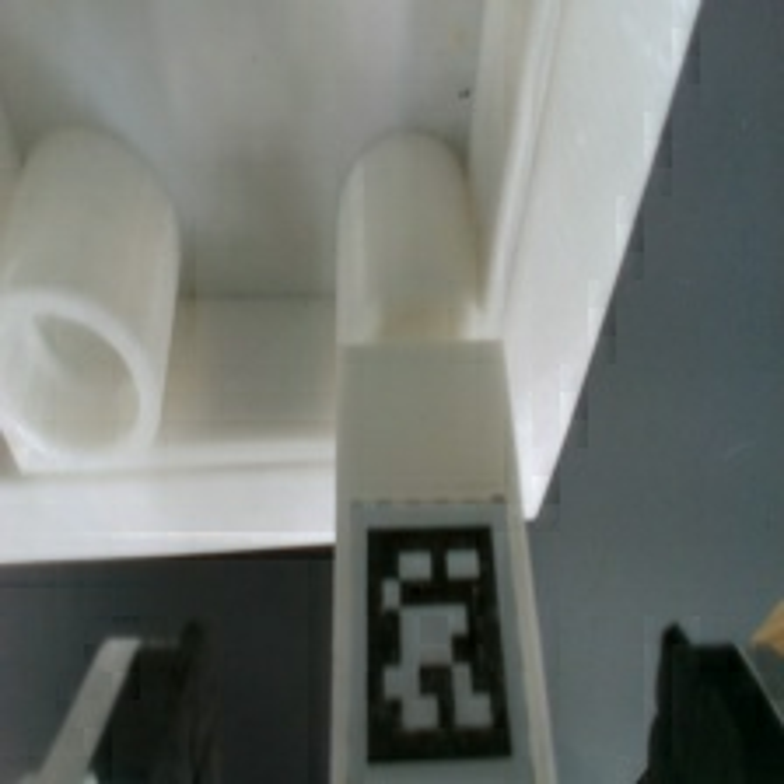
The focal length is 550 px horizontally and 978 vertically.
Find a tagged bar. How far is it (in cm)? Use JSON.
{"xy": [435, 596], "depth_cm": 8.6}
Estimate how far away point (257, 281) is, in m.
0.14
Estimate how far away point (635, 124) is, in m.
0.09
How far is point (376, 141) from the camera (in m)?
0.12
